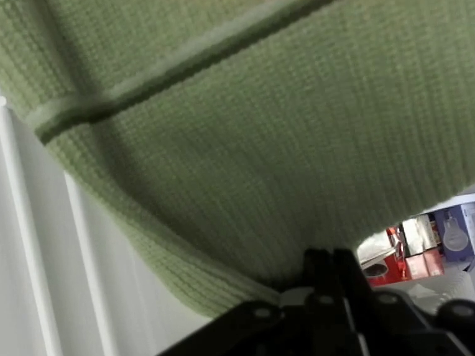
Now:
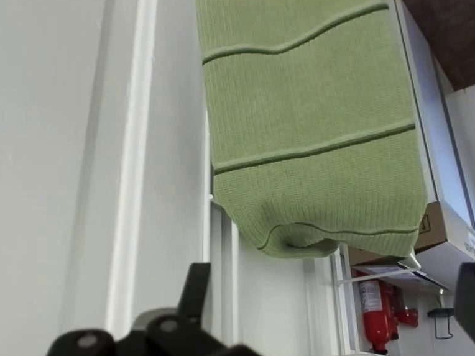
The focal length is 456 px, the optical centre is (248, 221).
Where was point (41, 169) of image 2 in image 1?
out of view
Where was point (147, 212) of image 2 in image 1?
out of view
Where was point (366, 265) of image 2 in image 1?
hidden
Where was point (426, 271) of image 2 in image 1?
hidden
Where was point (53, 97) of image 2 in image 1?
out of view
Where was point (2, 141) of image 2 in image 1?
out of view
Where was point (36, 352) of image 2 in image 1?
out of view
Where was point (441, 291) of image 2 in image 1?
hidden
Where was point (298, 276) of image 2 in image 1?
hidden
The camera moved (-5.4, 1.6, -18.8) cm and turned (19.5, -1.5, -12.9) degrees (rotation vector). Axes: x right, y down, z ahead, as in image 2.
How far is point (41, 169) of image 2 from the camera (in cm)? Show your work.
In image 1: out of view, so can't triangulate
Depth ≈ 26.1 cm
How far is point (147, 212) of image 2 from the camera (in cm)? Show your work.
In image 1: out of view, so can't triangulate
Depth ≈ 32.0 cm
